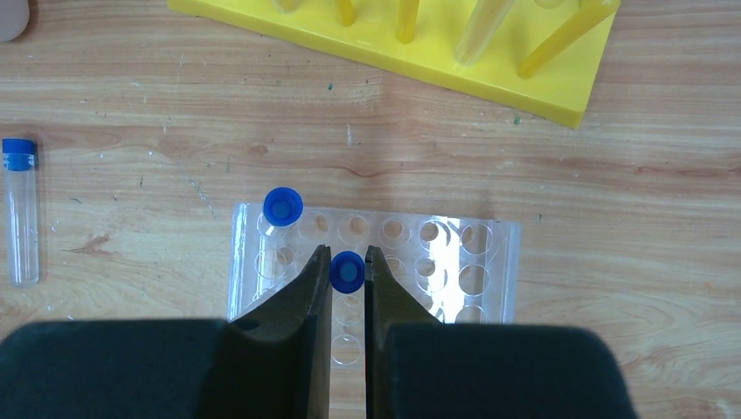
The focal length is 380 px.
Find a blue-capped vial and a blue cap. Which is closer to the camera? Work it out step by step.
Blue-capped vial: at (19, 148), depth ≈ 20.7 cm
Blue cap: at (281, 205), depth ≈ 14.0 cm
Comparison: 14.0 < 20.7
Answer: blue cap
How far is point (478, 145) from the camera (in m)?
0.205
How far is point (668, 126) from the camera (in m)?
0.200
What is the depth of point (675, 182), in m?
0.200
